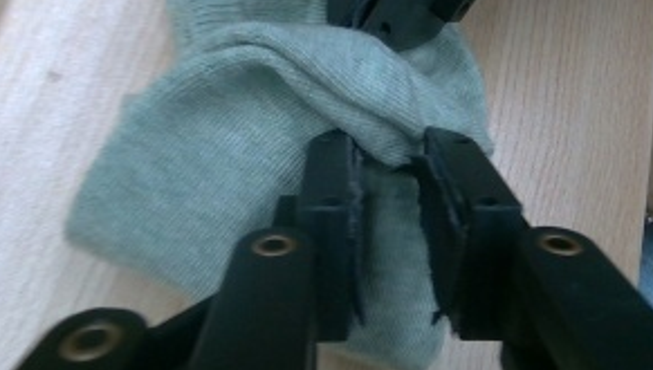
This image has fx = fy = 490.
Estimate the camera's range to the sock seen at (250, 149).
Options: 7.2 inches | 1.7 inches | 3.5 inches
3.5 inches
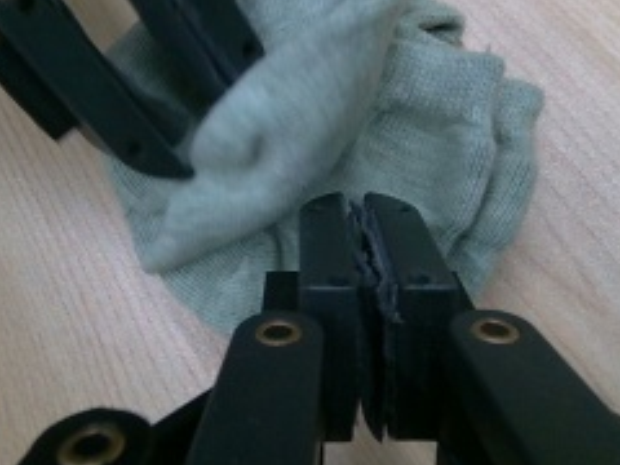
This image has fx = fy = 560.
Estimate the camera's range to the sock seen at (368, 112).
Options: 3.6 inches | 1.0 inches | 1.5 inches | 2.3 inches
3.6 inches
